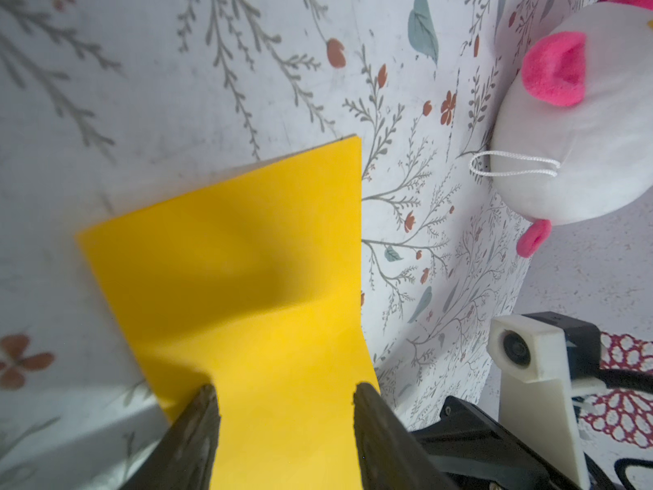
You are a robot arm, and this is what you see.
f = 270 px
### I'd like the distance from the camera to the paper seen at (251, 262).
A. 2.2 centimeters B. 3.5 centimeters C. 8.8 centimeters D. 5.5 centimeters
C

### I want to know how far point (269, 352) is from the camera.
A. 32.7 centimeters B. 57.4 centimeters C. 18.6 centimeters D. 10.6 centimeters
D

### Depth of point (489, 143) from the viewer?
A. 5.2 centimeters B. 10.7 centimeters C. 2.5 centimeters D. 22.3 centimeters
D

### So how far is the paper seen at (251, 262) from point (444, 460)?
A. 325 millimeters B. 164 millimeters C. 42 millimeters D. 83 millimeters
B

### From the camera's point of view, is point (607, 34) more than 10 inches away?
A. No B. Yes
A

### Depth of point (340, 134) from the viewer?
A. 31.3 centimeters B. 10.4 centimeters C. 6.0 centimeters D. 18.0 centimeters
B

